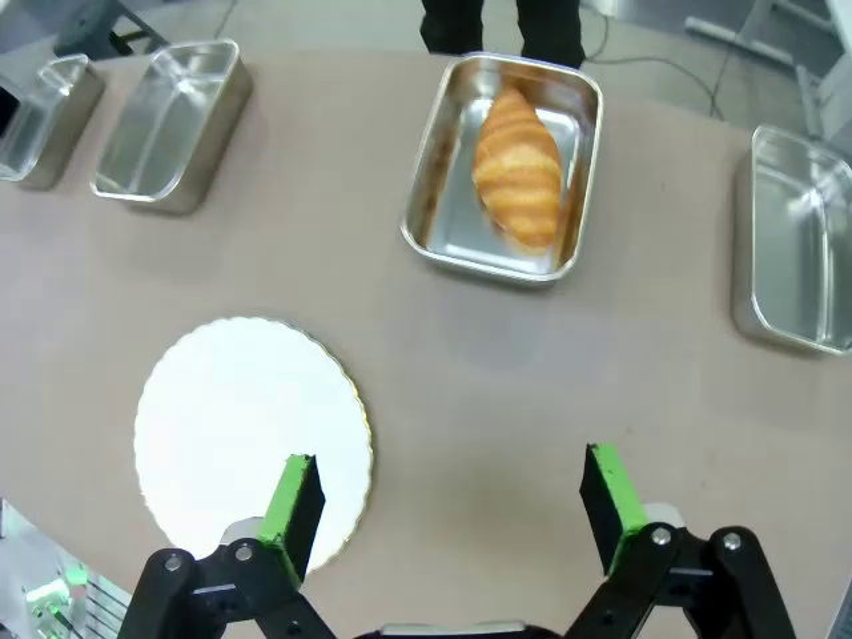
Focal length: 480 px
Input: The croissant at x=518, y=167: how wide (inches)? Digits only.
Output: 2.6
